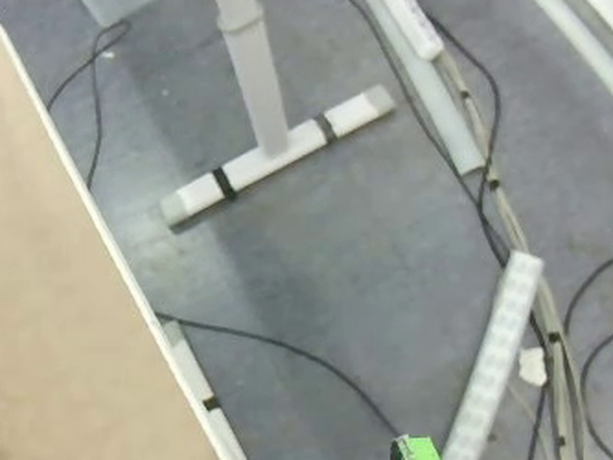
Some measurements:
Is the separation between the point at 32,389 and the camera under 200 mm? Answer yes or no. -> no
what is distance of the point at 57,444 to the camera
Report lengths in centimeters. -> ~28.4 cm
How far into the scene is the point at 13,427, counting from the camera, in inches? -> ~11.3 in
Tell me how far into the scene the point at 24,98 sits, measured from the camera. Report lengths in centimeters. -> ~35.3 cm
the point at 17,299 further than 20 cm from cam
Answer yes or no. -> yes
